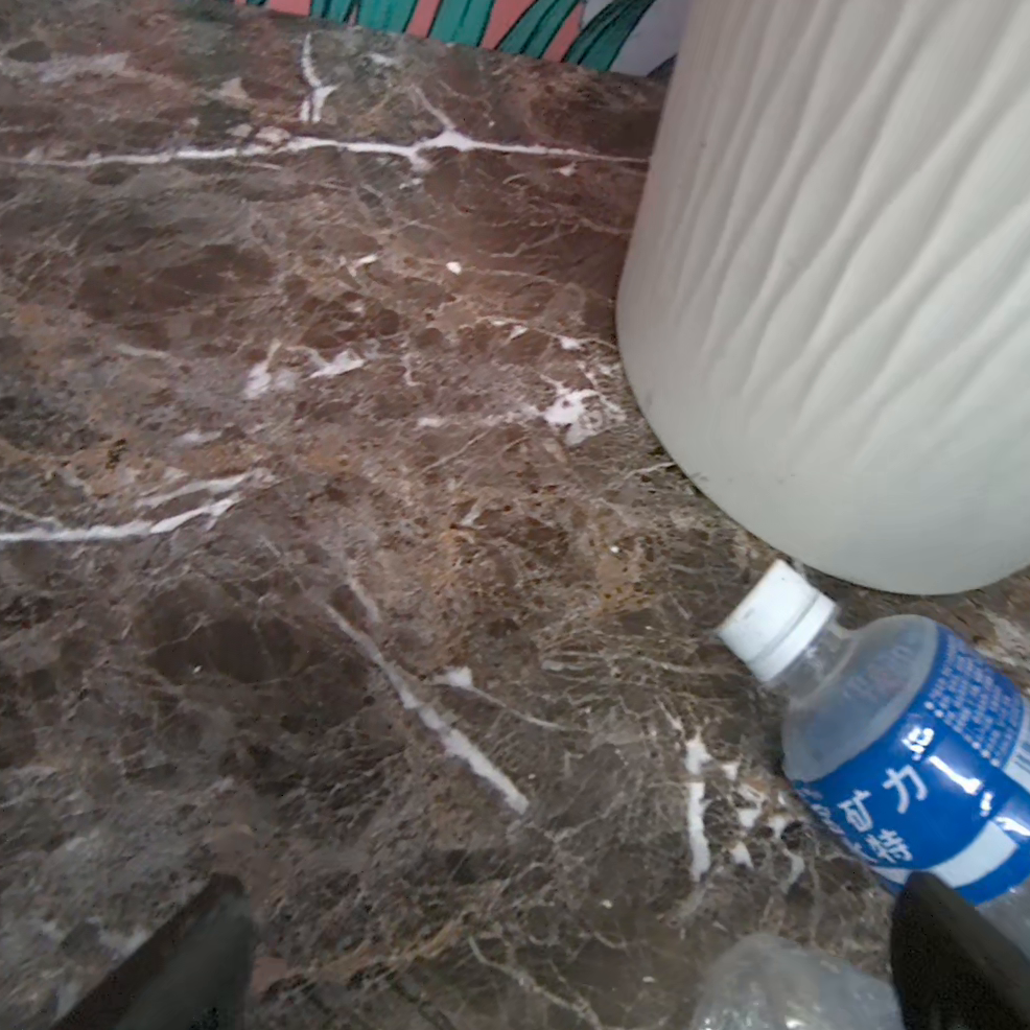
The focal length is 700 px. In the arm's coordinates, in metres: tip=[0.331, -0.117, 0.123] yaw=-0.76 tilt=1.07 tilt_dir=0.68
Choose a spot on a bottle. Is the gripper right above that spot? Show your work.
Bottle: at (931, 763)
Where the gripper would land: (462, 965)
Gap right in the picture ≈ 0.107 m
Gap up in the picture ≈ 0.038 m
Picture right, in the arm's axes = (cos(yaw), sin(yaw)) = (cos(-0.76), sin(-0.76)) = (0.725, -0.689)
Picture up, in the arm's axes = (-sin(yaw), cos(yaw)) = (0.689, 0.725)
Move = gap right * picture right + gap up * picture up = 0.107 * (0.725, -0.689) + 0.038 * (0.689, 0.725) = (0.104, -0.046) m
New position = tip + move = (0.331, -0.117) + (0.104, -0.046) = (0.435, -0.163) m
Length of the move = sqrt(0.104^2 + (-0.046)^2) = 0.114 m
Lined up (within 0.02 m)? 0.114 >= 0.02, so no
